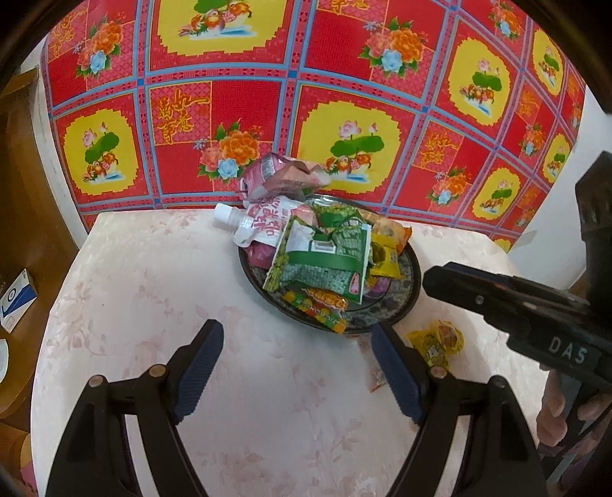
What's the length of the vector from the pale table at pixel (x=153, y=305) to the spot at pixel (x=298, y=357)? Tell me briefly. approx 12.1 cm
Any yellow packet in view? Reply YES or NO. YES
